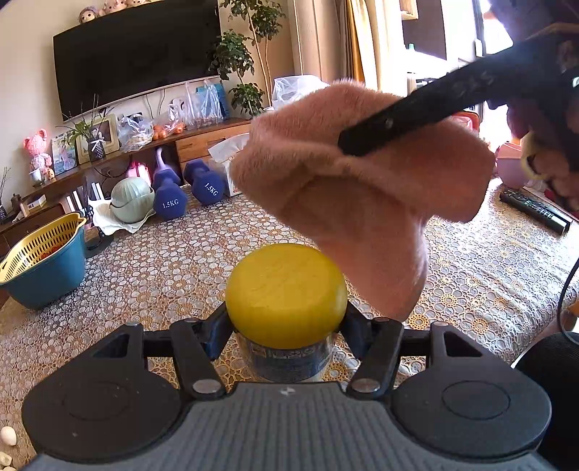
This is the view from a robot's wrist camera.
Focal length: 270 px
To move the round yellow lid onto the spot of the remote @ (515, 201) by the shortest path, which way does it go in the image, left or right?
Right.

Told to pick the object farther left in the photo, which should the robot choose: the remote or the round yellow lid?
The round yellow lid.

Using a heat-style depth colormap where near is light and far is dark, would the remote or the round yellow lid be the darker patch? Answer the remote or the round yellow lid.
The remote.

